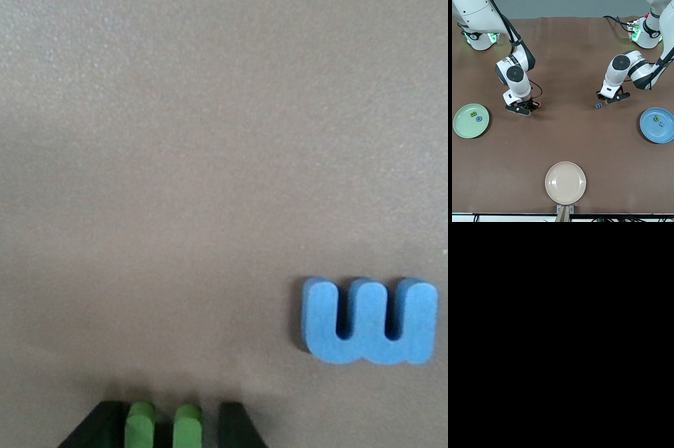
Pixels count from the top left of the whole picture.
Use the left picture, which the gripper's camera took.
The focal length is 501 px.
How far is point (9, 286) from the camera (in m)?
0.146
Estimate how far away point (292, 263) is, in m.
0.144
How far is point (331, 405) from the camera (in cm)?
15.1
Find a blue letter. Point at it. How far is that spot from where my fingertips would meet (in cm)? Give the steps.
Where the fingertips would meet: pixel (169, 445), depth ≈ 16.4 cm
Blue letter: pixel (370, 321), depth ≈ 13.9 cm
Ahead = object depth - fingertip depth = 13.9 - 16.4 = -2.5 cm
Right of the fingertips ≈ 5.7 cm
Down from the fingertips ≈ -4.4 cm
Distance = √(ahead² + right² + down²) = √((-2.5)² + 5.7² + (-4.4)²) = 7.6 cm
